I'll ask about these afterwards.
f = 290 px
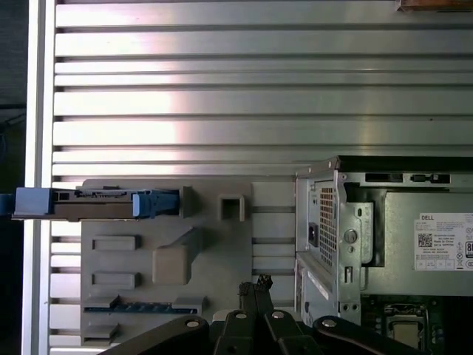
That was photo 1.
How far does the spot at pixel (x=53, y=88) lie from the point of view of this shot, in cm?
approximately 38.7cm
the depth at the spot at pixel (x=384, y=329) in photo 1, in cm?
approximately 34.5cm
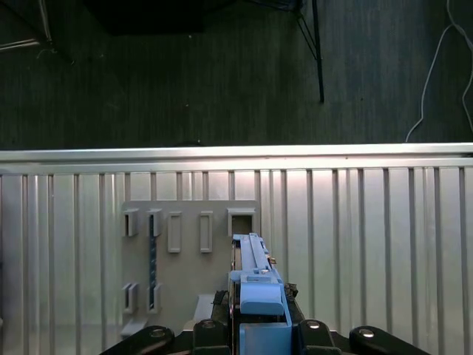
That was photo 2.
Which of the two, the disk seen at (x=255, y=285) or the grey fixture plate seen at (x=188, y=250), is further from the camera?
the grey fixture plate
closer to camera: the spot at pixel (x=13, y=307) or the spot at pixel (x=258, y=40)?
the spot at pixel (x=13, y=307)
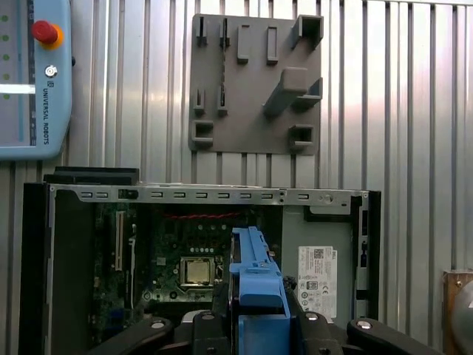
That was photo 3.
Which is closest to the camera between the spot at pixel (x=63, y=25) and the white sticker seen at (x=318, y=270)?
the white sticker seen at (x=318, y=270)
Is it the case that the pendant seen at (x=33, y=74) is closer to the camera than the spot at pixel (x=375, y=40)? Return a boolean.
true
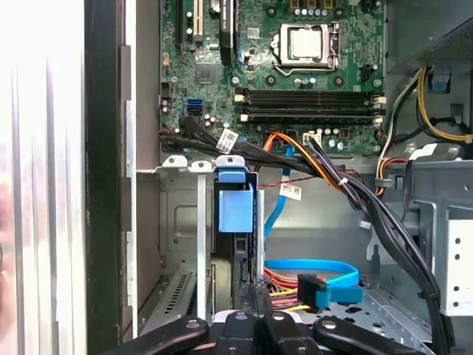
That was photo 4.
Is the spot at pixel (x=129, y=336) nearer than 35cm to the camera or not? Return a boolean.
true
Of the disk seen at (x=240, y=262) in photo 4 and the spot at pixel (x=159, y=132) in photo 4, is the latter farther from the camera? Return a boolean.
true
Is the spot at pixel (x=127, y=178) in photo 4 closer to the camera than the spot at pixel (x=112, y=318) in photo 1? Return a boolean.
true
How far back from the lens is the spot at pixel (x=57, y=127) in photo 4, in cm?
approximately 33.6cm
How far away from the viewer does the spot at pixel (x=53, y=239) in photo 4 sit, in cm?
approximately 33.9cm
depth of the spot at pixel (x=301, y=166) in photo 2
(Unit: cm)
approximately 44.8cm
